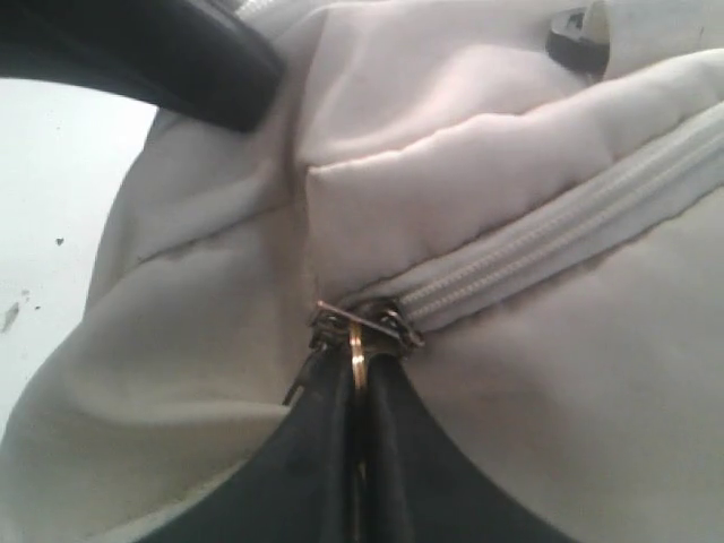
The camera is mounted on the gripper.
How much distance lies between the spot at (518, 329) and the closed white zipper @ (532, 243), point to point? Round it. Write numbers in words. Answer: Two centimetres.
depth from camera for the spot at (549, 402)
Round it. Write numbers in words. Answer: Twelve centimetres.
